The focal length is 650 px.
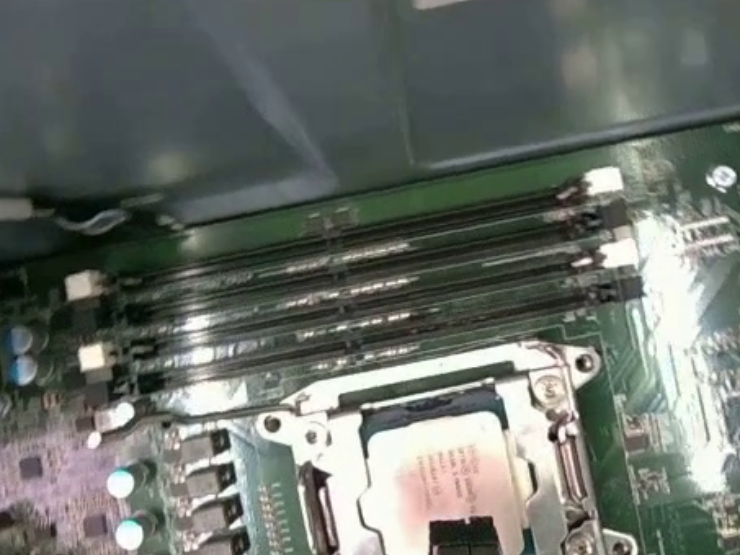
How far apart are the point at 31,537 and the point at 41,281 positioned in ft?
0.25

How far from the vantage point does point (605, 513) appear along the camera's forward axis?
18.4 cm

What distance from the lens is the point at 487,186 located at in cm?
19.2

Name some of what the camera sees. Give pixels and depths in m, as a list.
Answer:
- green motherboard (724,340): 0.184 m
- cpu cover (564,461): 0.180 m
- case wall (316,79): 0.115 m

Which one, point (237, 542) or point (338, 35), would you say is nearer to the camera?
point (338, 35)

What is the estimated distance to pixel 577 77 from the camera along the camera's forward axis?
136mm

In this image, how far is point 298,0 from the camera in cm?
8.9

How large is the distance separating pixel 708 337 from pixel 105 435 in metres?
0.18

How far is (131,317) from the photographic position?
19.7 centimetres

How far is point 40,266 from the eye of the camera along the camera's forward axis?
0.21 metres

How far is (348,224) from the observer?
0.20m

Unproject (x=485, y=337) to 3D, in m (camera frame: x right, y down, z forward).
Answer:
(0.035, 0.018, 0.190)

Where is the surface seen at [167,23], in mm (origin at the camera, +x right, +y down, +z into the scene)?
(-27, -34, 90)

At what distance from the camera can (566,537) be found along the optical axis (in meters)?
0.18

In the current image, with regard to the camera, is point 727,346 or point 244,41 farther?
point 727,346

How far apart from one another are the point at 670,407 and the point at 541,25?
126 mm

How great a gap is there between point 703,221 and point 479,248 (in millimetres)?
68

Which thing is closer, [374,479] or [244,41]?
[244,41]
